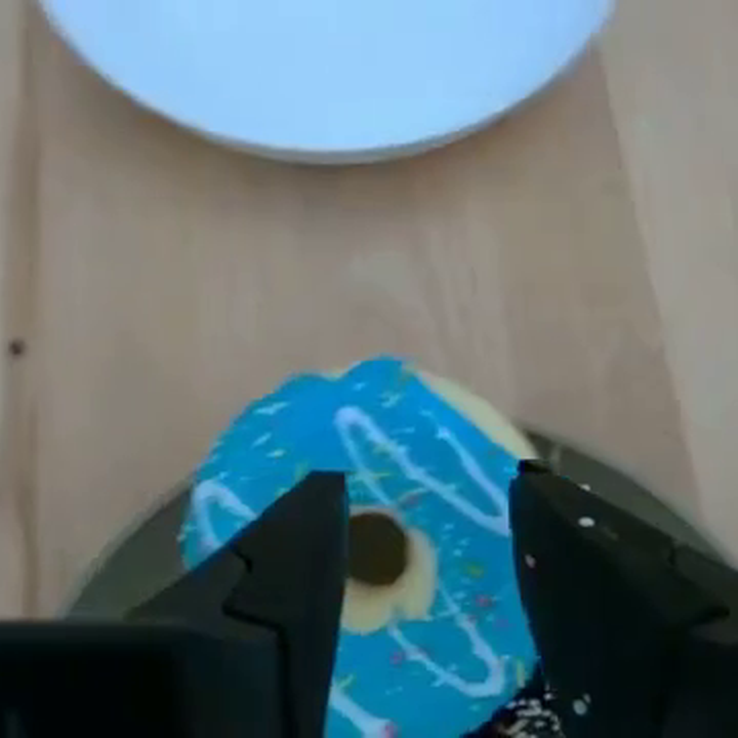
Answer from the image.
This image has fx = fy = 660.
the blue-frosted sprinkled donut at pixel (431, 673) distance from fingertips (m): 0.049
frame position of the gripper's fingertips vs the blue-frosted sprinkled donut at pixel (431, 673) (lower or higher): higher
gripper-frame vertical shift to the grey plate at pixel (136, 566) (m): down: 0.057
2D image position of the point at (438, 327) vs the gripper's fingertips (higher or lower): higher
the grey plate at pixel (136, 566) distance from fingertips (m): 0.106
